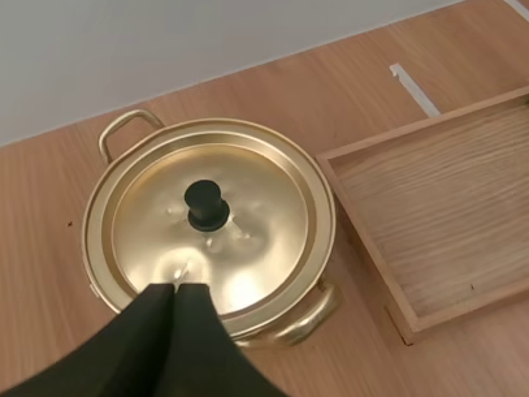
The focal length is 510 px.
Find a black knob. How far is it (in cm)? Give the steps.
Location: (209, 212)
Endpoints: (194, 184), (216, 229)
Size in pixels = sqrt((216 - 194)^2 + (229 - 184)^2) = 50 px
Physical size ≈ 3.3 cm
Depth = focal length * physical size / size in pixels = 510 * 3.3 / 50 = 33.7 cm
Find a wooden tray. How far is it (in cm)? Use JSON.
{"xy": [477, 208], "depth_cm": 39.6}
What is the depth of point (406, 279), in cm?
36.9
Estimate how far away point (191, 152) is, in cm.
37.8
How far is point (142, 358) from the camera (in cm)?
8.6
